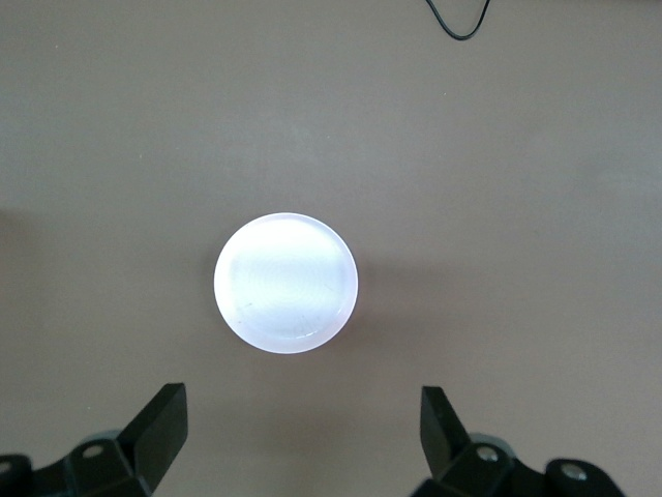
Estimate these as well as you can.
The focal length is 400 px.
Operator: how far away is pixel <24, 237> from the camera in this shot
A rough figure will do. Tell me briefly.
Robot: Pixel <24, 237> sits 51cm from the camera.
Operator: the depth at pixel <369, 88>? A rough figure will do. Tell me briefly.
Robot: The z-distance from the camera to pixel <369, 88> is 51cm.
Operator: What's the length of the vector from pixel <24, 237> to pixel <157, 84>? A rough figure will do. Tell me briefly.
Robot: The direct distance between pixel <24, 237> and pixel <157, 84> works out to 26cm.
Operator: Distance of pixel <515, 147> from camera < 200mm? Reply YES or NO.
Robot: NO.
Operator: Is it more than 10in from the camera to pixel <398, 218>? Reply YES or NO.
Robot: YES.
